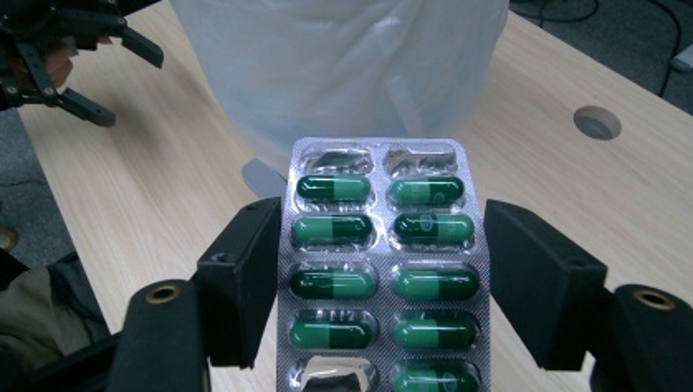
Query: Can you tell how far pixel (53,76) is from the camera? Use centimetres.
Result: Maybe 35.6 cm.
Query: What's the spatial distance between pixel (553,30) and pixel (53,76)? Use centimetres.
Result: It's about 161.9 cm.
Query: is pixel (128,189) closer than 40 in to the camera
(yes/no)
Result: Yes.
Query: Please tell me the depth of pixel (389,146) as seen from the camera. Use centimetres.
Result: Around 10.1 cm.
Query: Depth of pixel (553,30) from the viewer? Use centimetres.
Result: It's about 140.8 cm away.
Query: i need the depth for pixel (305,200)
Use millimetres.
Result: The camera is 90 mm from pixel (305,200).
